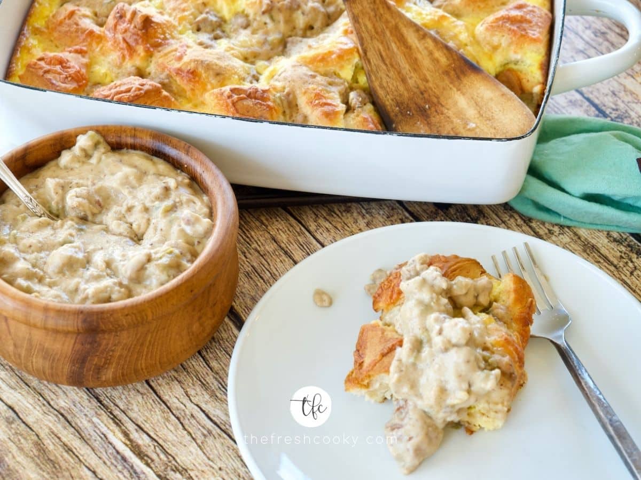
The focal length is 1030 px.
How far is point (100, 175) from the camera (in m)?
0.637
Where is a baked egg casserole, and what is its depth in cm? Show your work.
Location: (443, 351)
Endpoints: (395, 458), (479, 265)
Apparent size = sqrt((479 - 395)^2 + (458 - 265)^2) = 210 px
Actual size ≈ 11.7 cm
Distance from the camera = focal length * actual size / apparent size = 1030 * 11.7 / 210 = 57.4 cm
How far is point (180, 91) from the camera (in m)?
0.702
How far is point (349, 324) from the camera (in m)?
0.638
